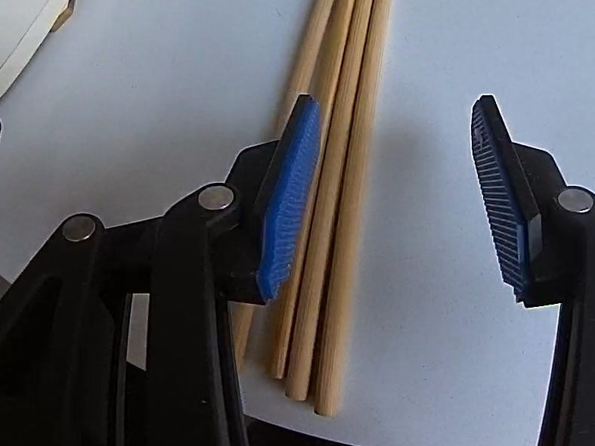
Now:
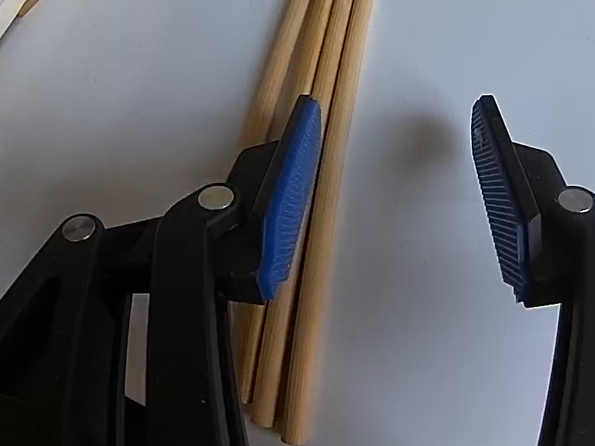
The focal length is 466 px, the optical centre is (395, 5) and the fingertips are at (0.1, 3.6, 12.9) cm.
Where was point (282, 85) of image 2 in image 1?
[308, 89]
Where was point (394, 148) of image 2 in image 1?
[410, 149]
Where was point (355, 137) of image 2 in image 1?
[376, 139]
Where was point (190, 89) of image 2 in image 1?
[220, 95]
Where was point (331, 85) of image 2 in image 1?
[354, 87]
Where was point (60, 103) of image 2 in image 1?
[94, 111]
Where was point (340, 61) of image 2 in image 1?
[362, 64]
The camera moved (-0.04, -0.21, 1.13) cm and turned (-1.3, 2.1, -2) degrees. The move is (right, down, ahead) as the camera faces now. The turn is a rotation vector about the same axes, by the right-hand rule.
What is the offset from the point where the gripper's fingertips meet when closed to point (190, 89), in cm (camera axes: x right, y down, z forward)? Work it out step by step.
Same point in image 1: (220, 95)
Lens distortion: too large to triangulate
Depth ≈ 15.2 cm
Right of the camera ≈ -7.2 cm
Down from the camera ≈ 3.0 cm
From the fingertips = (right, down, depth) - fingertips = (-7.2, 3.0, 15.2) - (0.1, 3.6, 12.9) = (-7.3, -0.6, 2.3) cm
Between the fingers? no
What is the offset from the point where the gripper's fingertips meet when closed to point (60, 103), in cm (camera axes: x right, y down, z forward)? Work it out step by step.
Same point in image 1: (94, 111)
Lens distortion: too large to triangulate
Depth ≈ 15.3 cm
Right of the camera ≈ -13.8 cm
Down from the camera ≈ 4.1 cm
From the fingertips = (right, down, depth) - fingertips = (-13.8, 4.1, 15.3) - (0.1, 3.6, 12.9) = (-13.9, 0.5, 2.4) cm
Between the fingers? no
